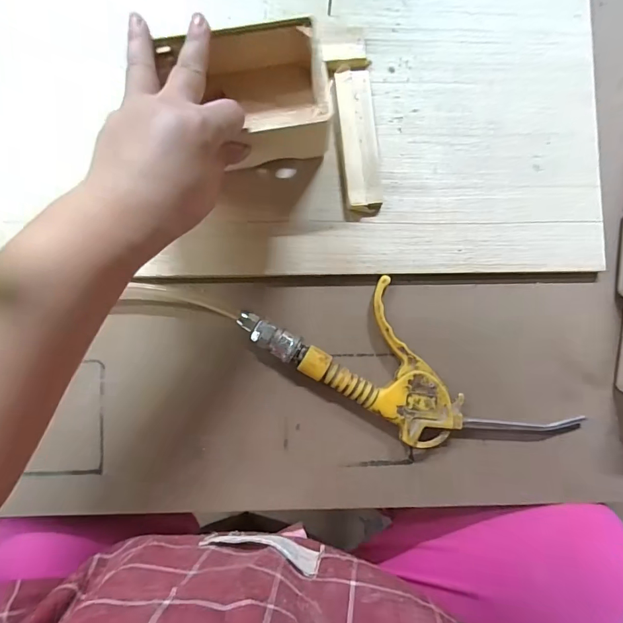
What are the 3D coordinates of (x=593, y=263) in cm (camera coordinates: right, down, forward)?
(21.9, -3.7, 30.6)

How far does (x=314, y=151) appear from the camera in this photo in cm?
29.6

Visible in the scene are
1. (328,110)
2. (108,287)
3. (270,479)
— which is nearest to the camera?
(108,287)

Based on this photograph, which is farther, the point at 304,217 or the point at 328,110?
the point at 304,217

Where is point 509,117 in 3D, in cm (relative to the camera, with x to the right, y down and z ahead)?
(15.6, -15.3, 31.1)

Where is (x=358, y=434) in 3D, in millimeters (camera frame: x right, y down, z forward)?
(36, 95, 302)

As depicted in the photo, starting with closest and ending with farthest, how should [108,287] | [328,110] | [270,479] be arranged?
[108,287] < [328,110] < [270,479]

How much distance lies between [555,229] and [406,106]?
151 millimetres

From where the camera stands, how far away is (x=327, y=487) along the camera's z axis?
0.30 metres

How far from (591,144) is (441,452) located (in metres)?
0.27

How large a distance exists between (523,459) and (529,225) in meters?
0.18

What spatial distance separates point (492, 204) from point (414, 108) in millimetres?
98

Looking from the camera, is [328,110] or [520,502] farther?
[520,502]

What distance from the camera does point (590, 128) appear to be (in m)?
0.31

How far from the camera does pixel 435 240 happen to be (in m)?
0.30

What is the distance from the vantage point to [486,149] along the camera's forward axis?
31.0 centimetres

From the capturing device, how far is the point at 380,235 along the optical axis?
0.998 feet

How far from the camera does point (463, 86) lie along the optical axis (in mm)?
311

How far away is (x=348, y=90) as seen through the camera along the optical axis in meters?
0.30

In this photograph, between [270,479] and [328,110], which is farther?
[270,479]

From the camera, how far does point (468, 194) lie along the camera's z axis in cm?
30.7

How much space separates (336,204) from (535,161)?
162 millimetres

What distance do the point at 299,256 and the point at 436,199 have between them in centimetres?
11.5
